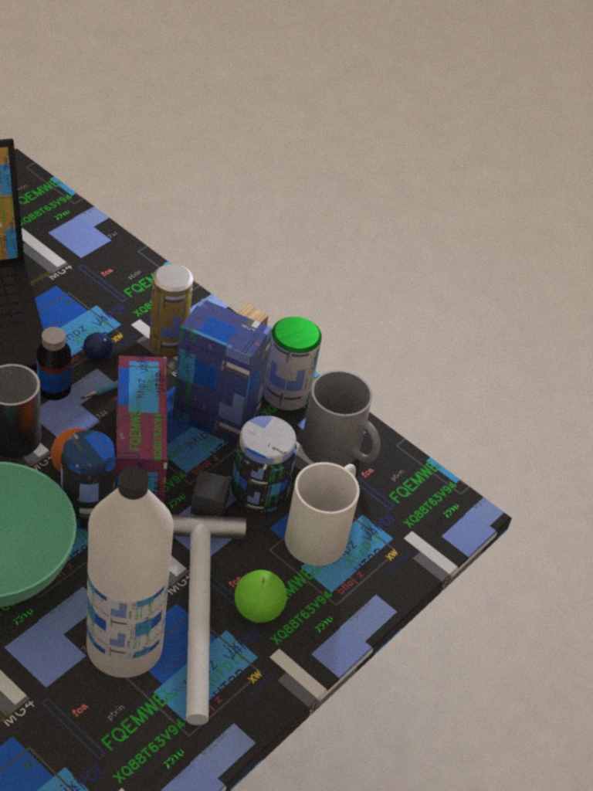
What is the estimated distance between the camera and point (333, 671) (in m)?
1.629

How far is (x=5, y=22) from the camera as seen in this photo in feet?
12.007

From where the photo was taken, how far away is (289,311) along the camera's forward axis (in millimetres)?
3066

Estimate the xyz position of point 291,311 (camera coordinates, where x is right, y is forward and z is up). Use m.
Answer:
(-0.011, 3.067, 0.184)

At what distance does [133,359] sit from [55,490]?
0.695 feet

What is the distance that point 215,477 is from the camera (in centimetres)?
174.9

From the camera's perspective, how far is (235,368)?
68.36 inches

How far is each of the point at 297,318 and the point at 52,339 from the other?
0.320 metres

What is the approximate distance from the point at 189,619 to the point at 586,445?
1478 mm

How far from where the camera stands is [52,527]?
1681mm

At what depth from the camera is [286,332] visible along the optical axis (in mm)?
1819

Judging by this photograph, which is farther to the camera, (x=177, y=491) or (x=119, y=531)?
(x=177, y=491)

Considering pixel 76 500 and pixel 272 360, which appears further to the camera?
pixel 272 360

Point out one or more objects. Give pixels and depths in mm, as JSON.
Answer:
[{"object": "can", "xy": [292, 363], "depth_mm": 1818}]

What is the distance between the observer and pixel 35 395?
1723mm

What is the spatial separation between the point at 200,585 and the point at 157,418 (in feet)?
0.710

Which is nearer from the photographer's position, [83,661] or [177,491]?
[83,661]

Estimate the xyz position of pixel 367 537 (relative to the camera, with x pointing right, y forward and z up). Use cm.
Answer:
(9.0, 176.6, -17.9)
